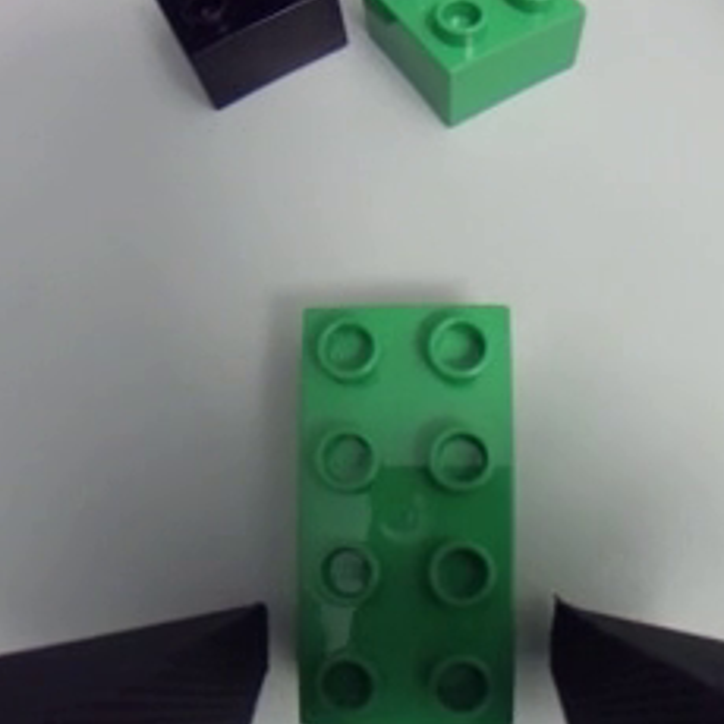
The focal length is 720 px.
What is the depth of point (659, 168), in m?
0.128
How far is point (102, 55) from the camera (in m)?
0.138
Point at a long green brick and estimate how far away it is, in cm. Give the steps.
Position in the image: (407, 505)
Opposite edges: (297, 517), (514, 517)
Size in pixels = 514 − 297 = 217 px
Real size ≈ 3.1 cm
Depth = focal length × real size ÷ size in pixels = 720 × 3.1 ÷ 217 = 10.3 cm
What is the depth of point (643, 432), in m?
0.121
